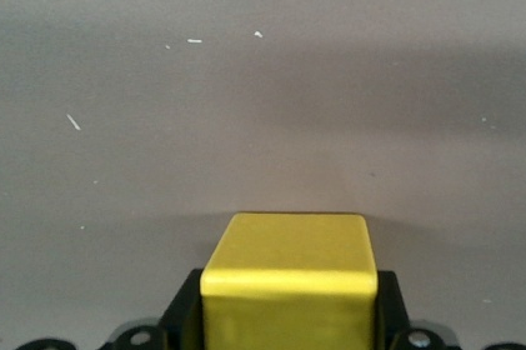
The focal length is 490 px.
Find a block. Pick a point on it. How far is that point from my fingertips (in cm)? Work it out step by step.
Where the fingertips would meet: at (296, 298), depth ≈ 16.4 cm
Block: at (287, 308), depth ≈ 13.5 cm
Forward = object depth - fingertip depth = 13.5 - 16.4 = -2.9 cm
Right of the fingertips ≈ 0.0 cm
Down from the fingertips ≈ -0.8 cm
Straight-line distance = √(forward² + right² + down²) = √((-2.9)² + 0.0² + (-0.8)²) = 3.0 cm
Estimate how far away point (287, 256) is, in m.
0.15
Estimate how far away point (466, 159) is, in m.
0.17
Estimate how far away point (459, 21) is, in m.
0.16
